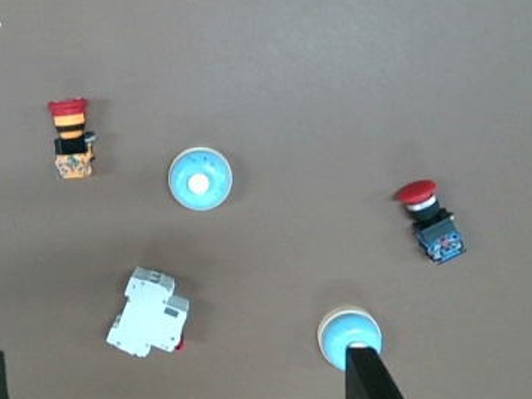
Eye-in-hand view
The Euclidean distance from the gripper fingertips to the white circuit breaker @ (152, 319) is 43 centimetres.
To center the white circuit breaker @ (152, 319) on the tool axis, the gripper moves 5 centimetres left and 16 centimetres down.
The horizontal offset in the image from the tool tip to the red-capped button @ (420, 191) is 22 centimetres right.
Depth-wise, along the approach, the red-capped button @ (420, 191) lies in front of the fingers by 39 centimetres.
